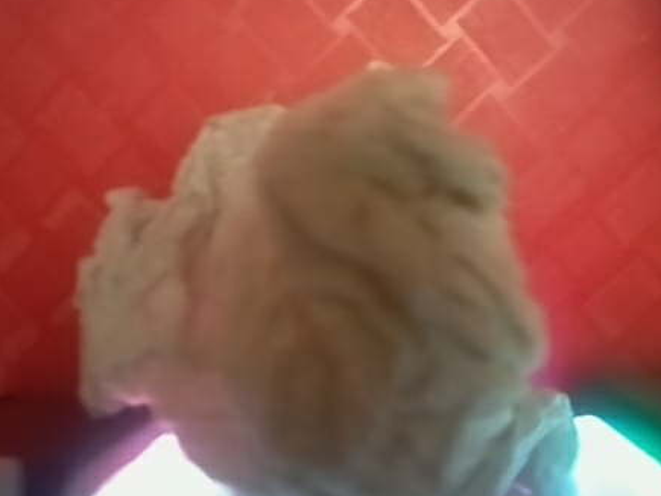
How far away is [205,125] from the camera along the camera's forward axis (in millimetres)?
58

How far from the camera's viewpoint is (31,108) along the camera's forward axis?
6.0 centimetres

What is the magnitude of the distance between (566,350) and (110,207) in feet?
0.19

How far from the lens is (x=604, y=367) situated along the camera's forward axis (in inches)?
2.34

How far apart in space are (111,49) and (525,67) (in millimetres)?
47

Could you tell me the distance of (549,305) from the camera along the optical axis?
0.06m

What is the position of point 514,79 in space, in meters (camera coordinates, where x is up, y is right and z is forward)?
(0.019, 0.020, 0.054)

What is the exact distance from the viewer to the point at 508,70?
0.05m

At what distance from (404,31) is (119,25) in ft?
0.11

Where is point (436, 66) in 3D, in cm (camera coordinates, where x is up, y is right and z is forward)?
(2.0, 1.2, 5.4)

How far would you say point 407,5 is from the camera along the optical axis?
0.173 ft

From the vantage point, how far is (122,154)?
0.06 meters

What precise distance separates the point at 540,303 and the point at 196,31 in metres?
0.05

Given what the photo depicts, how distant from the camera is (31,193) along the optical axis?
0.203ft

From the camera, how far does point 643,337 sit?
5.9 cm

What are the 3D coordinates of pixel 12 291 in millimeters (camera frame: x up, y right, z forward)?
(-6, -41, 64)
